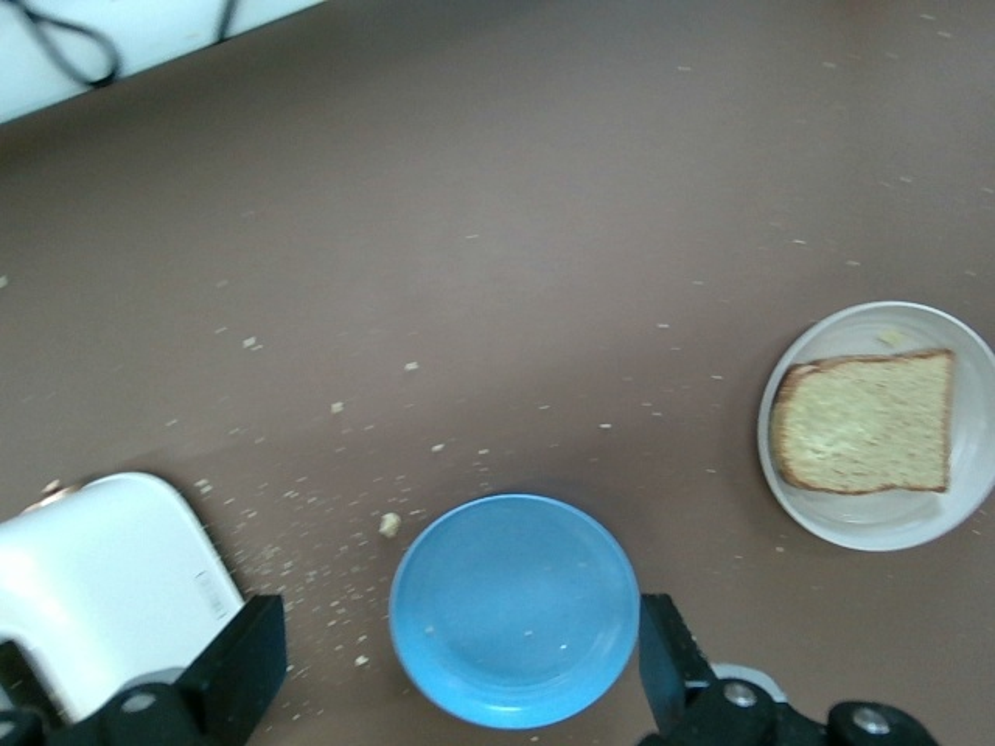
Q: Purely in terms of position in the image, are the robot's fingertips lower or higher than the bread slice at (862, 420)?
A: Lower
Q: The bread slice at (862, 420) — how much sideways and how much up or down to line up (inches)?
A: Right: 11.4 in and up: 0.2 in
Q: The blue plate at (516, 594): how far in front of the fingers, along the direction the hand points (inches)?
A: Approx. 12.6 in
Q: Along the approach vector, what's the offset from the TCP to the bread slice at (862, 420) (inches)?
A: Approx. 11.9 in
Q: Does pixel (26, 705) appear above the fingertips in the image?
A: No
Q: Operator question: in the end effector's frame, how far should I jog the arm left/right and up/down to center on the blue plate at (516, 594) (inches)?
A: Right: 0.8 in and down: 5.6 in
